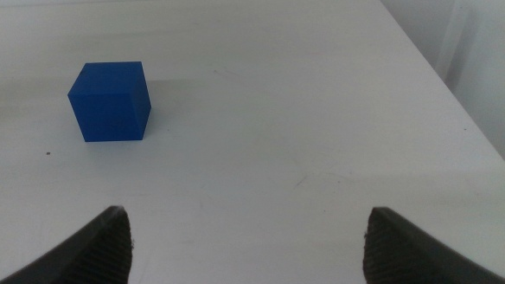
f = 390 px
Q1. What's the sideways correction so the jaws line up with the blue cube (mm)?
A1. 104 to the left

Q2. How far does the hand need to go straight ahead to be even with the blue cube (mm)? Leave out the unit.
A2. 203

